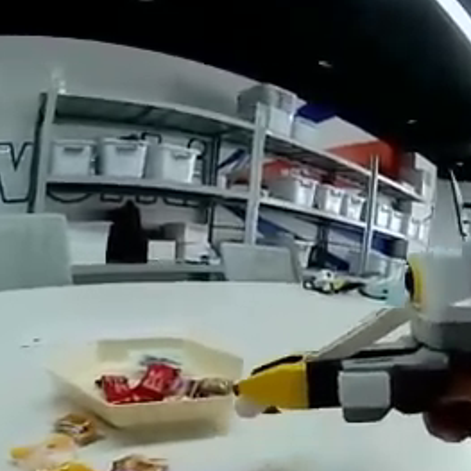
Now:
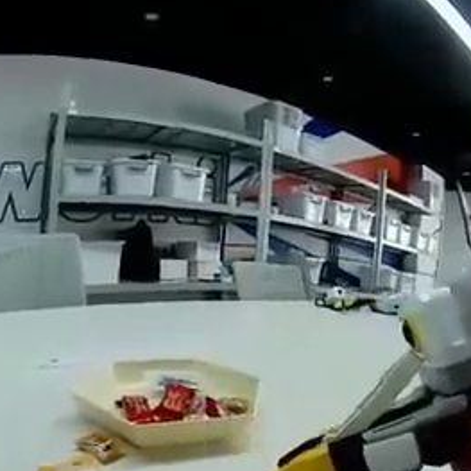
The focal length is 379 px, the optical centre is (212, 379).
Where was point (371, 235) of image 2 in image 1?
[361, 220]
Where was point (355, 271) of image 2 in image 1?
[344, 255]
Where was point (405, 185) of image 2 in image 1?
[397, 172]
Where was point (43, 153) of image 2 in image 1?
[32, 133]
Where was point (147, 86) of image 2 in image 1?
[139, 67]
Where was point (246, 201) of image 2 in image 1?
[236, 183]
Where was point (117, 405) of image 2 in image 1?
[96, 385]
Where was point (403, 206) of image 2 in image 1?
[395, 193]
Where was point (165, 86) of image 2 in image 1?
[157, 68]
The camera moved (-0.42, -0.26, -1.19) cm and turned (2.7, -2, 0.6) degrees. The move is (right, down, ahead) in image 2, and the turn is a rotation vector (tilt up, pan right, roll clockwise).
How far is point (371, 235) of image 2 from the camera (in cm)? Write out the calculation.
Match in image 1: (361, 220)
Lens distortion: too large to triangulate
Depth ≈ 343.7 cm
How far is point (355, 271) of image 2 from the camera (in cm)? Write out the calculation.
Match in image 1: (344, 255)
Lens distortion: too large to triangulate
Depth ≈ 390.6 cm
